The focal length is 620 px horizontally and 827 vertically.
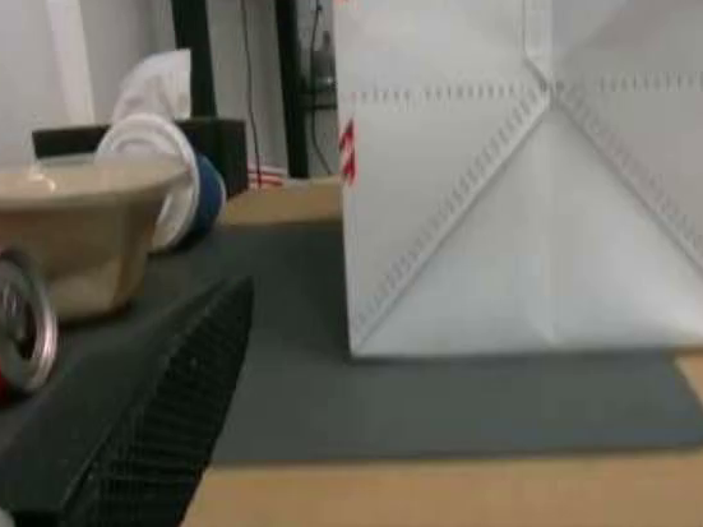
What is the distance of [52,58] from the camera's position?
877mm

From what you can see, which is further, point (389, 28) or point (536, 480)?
point (389, 28)

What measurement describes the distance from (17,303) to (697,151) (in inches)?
12.38

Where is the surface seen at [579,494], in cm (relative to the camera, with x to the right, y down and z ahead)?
(6.7, 5.1, 17.2)

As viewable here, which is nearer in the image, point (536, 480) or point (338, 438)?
point (536, 480)

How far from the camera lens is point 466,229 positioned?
27.1 cm

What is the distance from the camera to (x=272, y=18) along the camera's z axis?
4.812 ft

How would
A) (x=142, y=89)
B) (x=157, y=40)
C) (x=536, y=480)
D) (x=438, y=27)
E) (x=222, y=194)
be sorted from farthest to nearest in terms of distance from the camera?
(x=157, y=40) > (x=142, y=89) > (x=222, y=194) > (x=438, y=27) > (x=536, y=480)

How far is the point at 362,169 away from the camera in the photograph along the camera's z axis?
0.28m

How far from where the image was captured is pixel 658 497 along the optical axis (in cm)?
16.4

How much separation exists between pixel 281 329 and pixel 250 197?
1.611 ft

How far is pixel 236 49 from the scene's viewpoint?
124.7 cm

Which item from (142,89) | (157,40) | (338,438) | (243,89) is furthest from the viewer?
(243,89)

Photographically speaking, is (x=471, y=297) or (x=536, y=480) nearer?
(x=536, y=480)

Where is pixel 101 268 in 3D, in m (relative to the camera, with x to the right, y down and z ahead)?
(-0.146, 0.003, 0.399)

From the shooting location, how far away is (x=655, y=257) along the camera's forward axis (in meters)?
0.25

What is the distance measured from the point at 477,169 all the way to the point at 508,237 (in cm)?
2.7

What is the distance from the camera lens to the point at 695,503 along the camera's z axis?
6.26 inches

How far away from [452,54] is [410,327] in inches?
3.63

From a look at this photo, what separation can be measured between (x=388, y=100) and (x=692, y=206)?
13.6cm

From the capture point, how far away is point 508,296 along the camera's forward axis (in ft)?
0.88

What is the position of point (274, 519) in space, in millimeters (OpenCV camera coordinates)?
(-21, 57, 188)

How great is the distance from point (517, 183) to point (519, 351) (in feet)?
0.18
